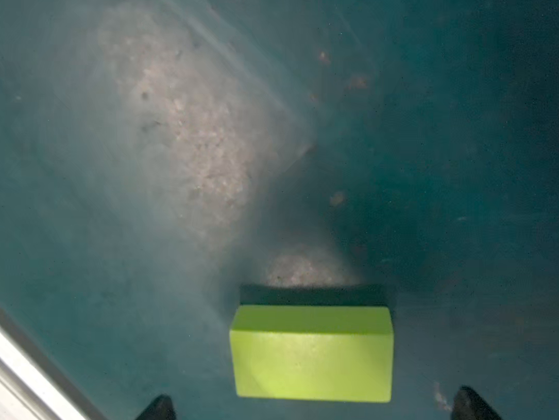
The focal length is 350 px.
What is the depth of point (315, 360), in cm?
10.8
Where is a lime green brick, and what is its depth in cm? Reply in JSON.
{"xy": [311, 355], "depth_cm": 10.8}
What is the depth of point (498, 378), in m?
0.118
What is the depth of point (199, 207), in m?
0.109
